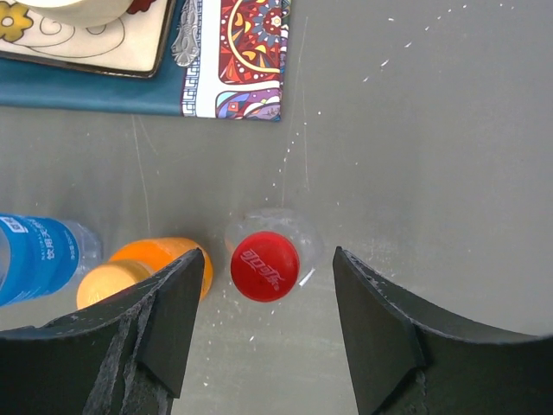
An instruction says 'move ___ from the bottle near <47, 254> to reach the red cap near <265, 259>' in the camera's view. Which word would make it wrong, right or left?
left

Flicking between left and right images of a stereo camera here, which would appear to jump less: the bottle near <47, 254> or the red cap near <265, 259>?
the bottle

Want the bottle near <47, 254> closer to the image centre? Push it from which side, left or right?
left

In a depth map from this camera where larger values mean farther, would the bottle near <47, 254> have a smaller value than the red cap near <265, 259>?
no

